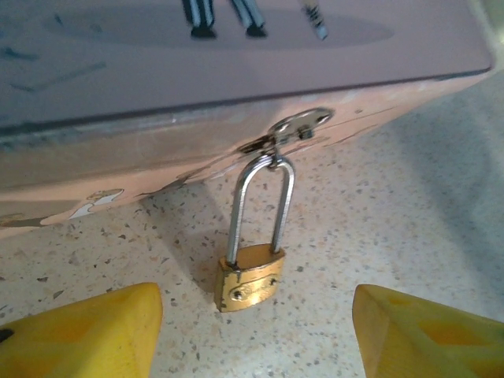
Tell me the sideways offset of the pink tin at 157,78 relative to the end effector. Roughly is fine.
left by 2 centimeters
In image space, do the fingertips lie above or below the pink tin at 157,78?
below
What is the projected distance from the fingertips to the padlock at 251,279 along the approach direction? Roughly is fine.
3 centimeters
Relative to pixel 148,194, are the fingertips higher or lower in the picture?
lower
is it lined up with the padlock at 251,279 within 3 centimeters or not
yes
